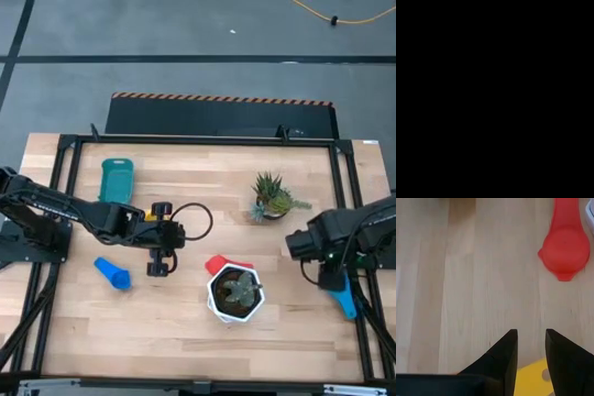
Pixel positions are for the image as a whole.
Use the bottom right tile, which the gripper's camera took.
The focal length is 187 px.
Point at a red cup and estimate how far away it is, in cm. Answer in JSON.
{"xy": [563, 246], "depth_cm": 21.9}
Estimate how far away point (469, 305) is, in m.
0.261
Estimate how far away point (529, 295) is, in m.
0.246
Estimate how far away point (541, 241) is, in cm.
25.8
